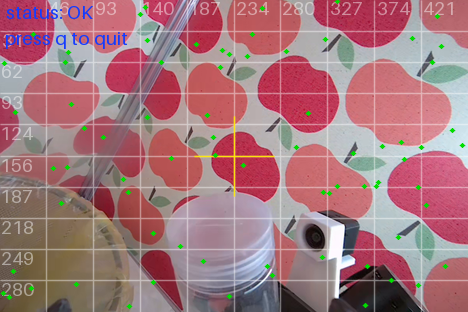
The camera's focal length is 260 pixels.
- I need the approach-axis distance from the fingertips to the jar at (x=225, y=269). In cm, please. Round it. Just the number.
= 3
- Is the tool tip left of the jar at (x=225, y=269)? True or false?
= true
